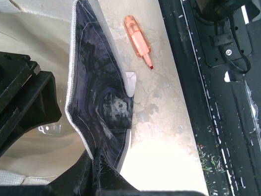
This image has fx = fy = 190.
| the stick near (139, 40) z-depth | 369 millimetres. |
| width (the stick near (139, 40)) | 26 millimetres. |
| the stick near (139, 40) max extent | 116 millimetres. |
